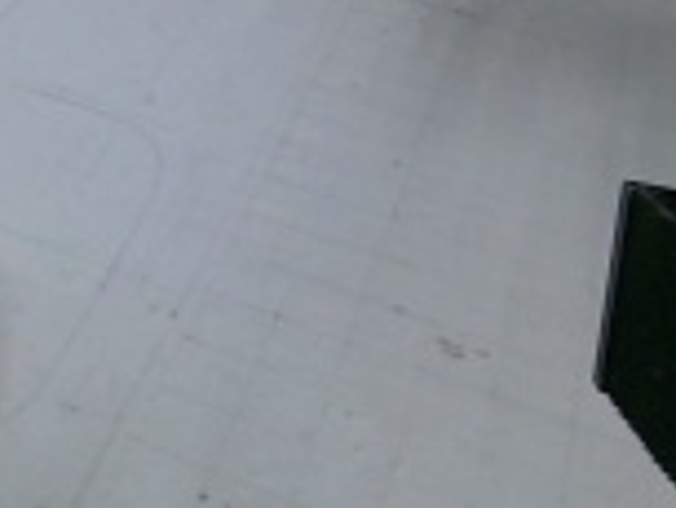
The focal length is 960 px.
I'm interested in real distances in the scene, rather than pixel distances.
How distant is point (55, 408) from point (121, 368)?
24mm

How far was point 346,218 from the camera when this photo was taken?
1.137 ft

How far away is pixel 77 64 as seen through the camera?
0.374 m

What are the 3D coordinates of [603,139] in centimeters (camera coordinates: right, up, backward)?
(10.5, 4.7, -40.2)

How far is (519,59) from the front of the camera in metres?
0.429

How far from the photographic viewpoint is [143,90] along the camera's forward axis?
371 millimetres

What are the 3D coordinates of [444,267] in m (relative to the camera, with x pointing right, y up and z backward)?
(0.035, -0.004, -0.341)

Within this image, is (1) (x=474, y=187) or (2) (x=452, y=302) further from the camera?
(1) (x=474, y=187)

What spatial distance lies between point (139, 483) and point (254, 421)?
0.129 ft

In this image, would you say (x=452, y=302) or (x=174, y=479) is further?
(x=452, y=302)

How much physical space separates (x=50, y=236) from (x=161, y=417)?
0.257 feet

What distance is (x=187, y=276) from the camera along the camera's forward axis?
31.6 cm

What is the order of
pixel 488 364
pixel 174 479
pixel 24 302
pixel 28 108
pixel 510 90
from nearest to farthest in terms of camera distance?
1. pixel 174 479
2. pixel 24 302
3. pixel 488 364
4. pixel 28 108
5. pixel 510 90

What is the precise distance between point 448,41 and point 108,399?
232mm

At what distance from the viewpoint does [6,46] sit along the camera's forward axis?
1.229 ft

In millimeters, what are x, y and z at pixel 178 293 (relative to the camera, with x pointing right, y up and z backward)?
(-52, -13, -311)

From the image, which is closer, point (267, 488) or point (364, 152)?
point (267, 488)

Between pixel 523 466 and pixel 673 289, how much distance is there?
0.687 ft

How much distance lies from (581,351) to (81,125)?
0.633 ft

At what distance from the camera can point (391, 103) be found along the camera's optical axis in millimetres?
392

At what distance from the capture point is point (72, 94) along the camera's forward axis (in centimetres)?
36.2

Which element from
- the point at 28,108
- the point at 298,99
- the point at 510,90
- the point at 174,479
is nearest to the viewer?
the point at 174,479

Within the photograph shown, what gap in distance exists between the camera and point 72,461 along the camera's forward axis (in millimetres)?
265
